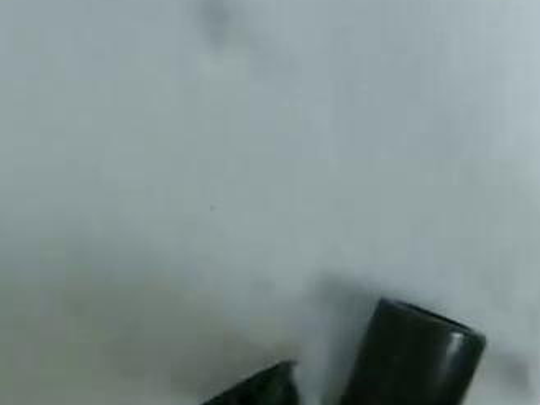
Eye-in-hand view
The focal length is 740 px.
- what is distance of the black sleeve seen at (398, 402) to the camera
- 126mm
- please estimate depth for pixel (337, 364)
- 141mm
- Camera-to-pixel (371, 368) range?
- 129mm
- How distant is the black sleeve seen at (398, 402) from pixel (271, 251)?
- 36mm
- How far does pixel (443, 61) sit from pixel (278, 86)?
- 31mm
